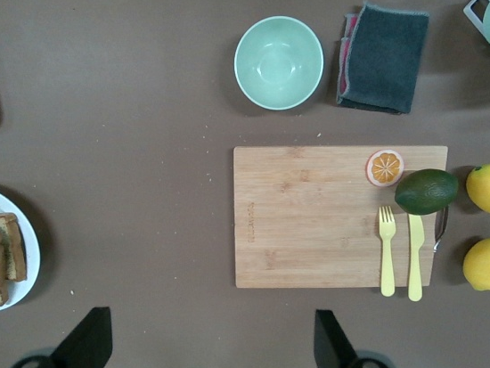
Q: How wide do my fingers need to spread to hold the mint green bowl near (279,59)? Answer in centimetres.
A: Something like 11.9 centimetres.
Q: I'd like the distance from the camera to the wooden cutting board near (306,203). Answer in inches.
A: Close to 21.6 inches.
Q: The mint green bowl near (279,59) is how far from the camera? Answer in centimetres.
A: The camera is 49.9 centimetres from the mint green bowl near (279,59).
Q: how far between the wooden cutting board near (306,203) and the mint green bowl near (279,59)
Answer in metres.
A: approx 0.222 metres
